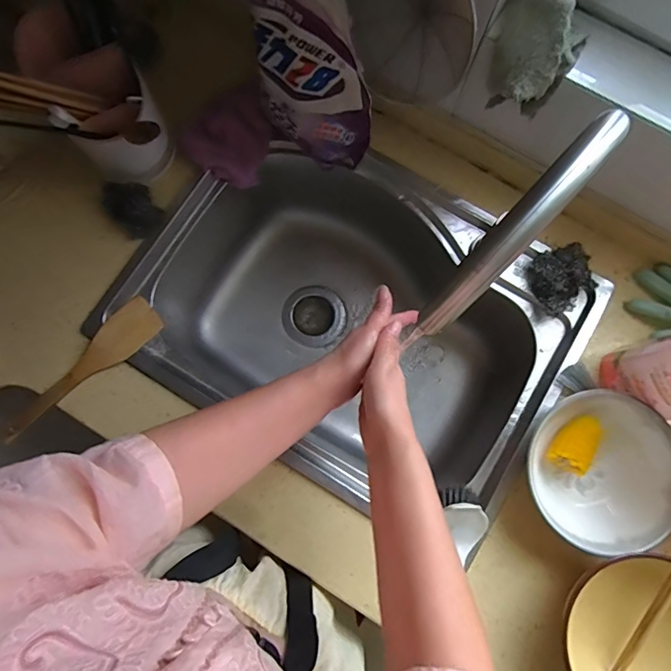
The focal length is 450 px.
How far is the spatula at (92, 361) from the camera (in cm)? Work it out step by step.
Endpoints: (0, 440), (154, 310)
Real span: about 26.2 cm
Span in pixels = sqrt((154 - 0)^2 + (440 - 310)^2) = 202 px
Distance from the camera = focal length * real span / span in pixels = 450 * 26.2 / 202 = 58.4 cm
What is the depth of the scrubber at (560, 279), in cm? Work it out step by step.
Endpoints: (525, 279), (590, 258)
Real span: about 9.1 cm
Span in pixels = sqrt((590 - 525)^2 + (279 - 258)^2) = 68 px
Distance from the camera = focal length * real span / span in pixels = 450 * 9.1 / 68 = 60.2 cm
